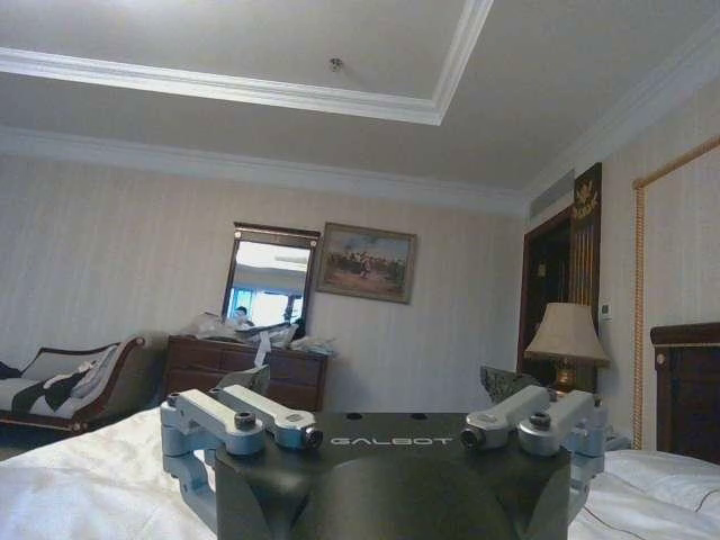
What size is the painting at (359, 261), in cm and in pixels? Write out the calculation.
Actual span ≈ 79.0 cm
Edge pixels: (322, 256), (412, 269)
Apparent span = sqrt((412 - 322)^2 + (269 - 256)^2) = 91 px
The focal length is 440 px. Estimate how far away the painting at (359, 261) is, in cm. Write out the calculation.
Distance from the camera = focal length * actual span / apparent span = 440 * 79.0 / 91 = 382.0 cm
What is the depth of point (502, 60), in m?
2.32
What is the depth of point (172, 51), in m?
2.75
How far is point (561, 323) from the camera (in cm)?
237.5
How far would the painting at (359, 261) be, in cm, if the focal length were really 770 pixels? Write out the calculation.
Distance from the camera = focal length * actual span / apparent span = 770 * 79.0 / 91 = 668.5 cm
